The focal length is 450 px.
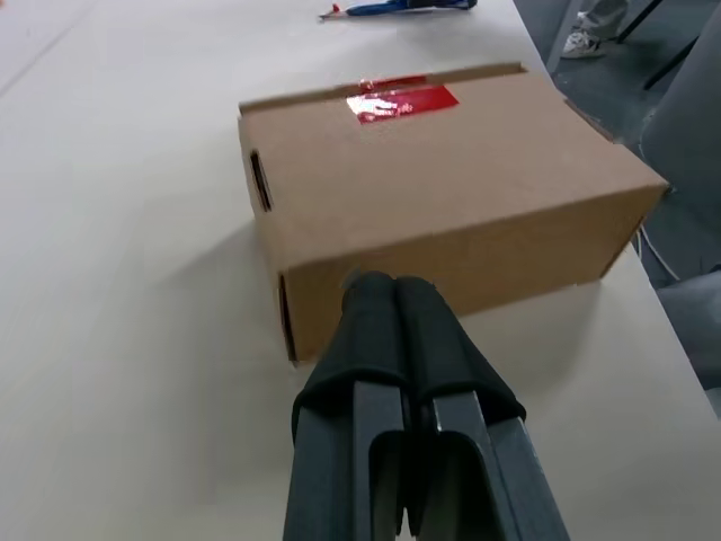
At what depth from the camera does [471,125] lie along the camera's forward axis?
0.185m

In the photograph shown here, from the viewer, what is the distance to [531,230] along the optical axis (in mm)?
153

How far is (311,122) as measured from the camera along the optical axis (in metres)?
0.191

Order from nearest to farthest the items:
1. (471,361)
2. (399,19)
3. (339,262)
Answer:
(471,361)
(339,262)
(399,19)

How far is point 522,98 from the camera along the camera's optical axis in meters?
0.201

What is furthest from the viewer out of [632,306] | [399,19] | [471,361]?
[399,19]

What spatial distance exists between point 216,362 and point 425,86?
0.510ft

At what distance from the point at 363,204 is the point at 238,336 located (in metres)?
0.078

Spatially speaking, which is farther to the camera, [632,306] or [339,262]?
[632,306]

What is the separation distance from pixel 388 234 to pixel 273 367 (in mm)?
73

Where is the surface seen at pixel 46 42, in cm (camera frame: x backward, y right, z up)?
(-35.3, -25.1, 18.5)

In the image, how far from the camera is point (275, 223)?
147mm

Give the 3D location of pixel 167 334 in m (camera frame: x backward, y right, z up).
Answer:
(-0.183, -0.079, -0.026)

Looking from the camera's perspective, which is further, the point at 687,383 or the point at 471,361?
the point at 687,383

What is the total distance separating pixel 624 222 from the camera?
171 mm

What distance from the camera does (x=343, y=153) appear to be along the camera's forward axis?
174mm

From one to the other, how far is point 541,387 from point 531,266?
47 millimetres

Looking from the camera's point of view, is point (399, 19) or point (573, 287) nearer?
point (573, 287)

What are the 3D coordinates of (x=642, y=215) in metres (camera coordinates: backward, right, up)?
(-0.172, 0.111, 0.022)

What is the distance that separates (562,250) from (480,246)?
0.042 metres

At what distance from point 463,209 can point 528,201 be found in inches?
0.89

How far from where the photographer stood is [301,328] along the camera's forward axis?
0.158 meters

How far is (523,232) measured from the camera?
0.153 metres
